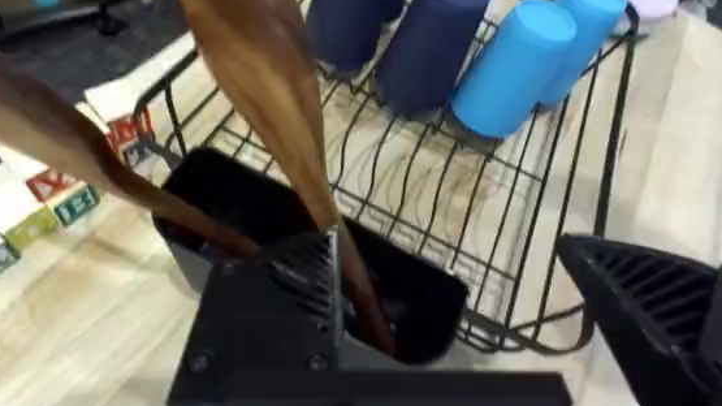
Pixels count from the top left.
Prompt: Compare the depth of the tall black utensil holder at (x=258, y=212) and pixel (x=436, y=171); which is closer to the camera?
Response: the tall black utensil holder at (x=258, y=212)

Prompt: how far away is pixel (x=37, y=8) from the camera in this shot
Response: 1.419 meters

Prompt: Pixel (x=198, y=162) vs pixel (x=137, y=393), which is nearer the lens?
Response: pixel (x=198, y=162)

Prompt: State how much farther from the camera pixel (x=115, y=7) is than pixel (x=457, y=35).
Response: 1.190 meters

